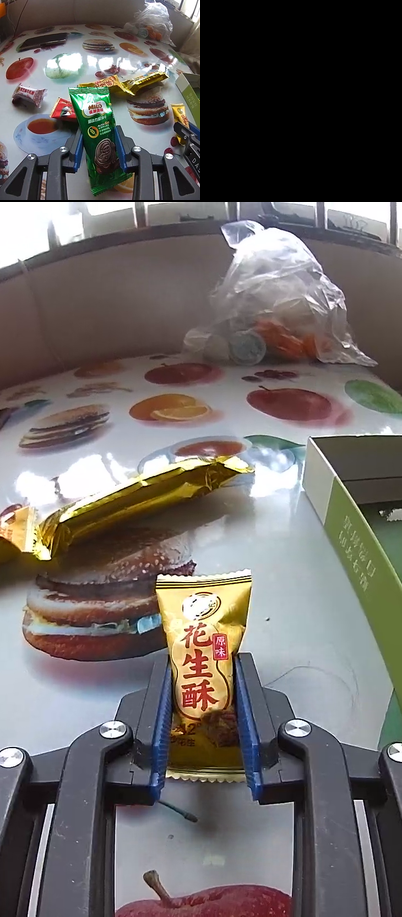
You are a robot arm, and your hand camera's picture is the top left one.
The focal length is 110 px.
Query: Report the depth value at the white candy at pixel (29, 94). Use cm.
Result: around 14.9 cm
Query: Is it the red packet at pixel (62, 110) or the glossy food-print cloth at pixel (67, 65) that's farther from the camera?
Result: the glossy food-print cloth
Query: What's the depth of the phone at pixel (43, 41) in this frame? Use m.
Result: around 0.268 m
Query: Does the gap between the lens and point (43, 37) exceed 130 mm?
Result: yes
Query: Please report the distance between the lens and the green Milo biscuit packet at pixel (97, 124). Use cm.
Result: around 11.0 cm
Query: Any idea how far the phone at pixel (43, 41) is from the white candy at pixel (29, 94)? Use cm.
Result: around 22.1 cm
